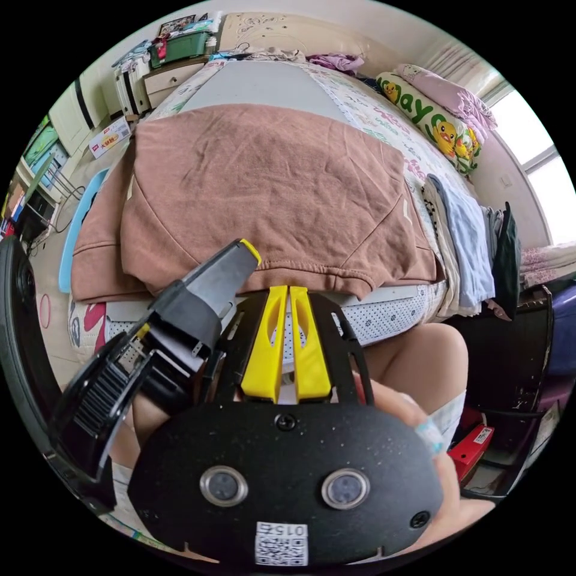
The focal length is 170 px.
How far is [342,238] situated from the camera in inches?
7.77

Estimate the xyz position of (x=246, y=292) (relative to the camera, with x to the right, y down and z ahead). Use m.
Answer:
(-0.043, 0.000, 0.170)

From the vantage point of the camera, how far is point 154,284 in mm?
132

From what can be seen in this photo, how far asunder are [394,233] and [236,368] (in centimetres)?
26.1

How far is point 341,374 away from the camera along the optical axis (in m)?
0.063

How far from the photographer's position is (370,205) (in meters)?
0.215

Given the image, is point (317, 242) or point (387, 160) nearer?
point (317, 242)

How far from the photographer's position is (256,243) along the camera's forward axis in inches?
6.92

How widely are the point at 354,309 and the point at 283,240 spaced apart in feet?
0.418

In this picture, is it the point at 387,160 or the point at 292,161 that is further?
the point at 387,160

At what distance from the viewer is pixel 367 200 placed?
0.214 meters

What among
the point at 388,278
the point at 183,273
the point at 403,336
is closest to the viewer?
the point at 183,273

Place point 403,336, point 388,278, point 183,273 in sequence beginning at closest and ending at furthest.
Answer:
point 183,273 → point 388,278 → point 403,336

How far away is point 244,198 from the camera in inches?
6.97

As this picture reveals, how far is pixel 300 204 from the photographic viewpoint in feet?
0.626

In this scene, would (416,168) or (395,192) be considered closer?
(395,192)

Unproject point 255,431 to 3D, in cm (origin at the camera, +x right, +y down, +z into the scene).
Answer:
(-1.1, 4.4, 4.2)

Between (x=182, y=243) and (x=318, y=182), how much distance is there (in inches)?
7.36

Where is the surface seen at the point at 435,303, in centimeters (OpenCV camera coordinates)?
(32.0, 2.3, 28.6)

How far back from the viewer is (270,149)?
7.22 inches

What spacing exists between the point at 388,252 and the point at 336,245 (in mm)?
85

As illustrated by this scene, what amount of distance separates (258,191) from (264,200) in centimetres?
1.4

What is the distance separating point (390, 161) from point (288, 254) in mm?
367
